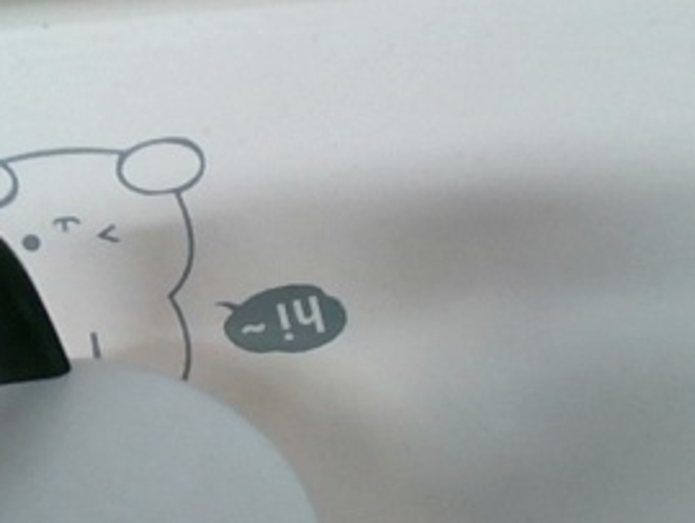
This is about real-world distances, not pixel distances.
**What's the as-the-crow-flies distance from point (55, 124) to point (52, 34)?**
roughly 0.7 inches

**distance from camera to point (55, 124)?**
roughly 8.7 inches

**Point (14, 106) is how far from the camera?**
roughly 8.6 inches

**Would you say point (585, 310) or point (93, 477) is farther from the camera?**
point (585, 310)

